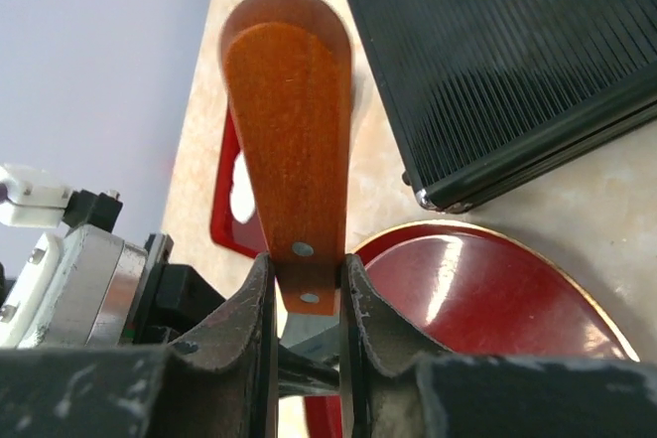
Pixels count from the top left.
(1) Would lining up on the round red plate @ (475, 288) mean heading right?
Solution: yes
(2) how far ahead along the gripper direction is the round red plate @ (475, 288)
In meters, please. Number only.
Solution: 0.085
